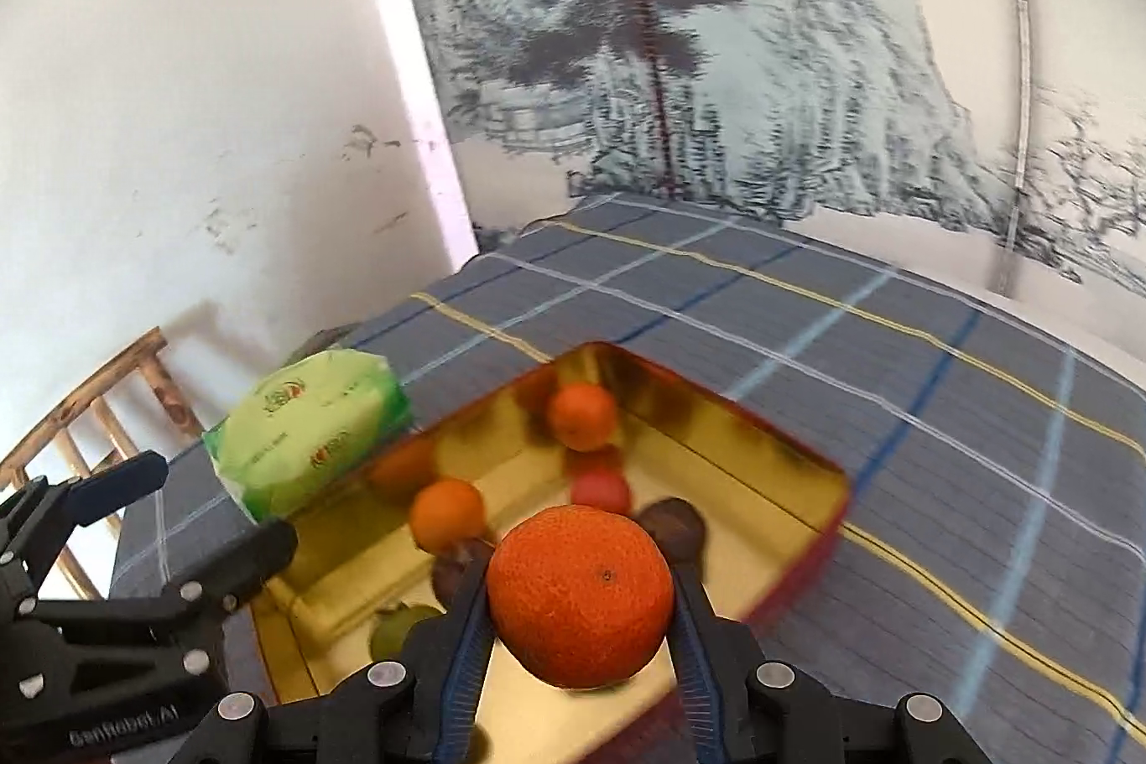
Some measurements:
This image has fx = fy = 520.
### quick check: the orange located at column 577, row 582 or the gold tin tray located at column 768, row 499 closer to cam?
the orange

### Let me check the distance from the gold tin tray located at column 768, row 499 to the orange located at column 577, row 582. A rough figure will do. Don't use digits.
one hundred eighty-three millimetres

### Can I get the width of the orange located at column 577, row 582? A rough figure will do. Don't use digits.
thirty-seven millimetres

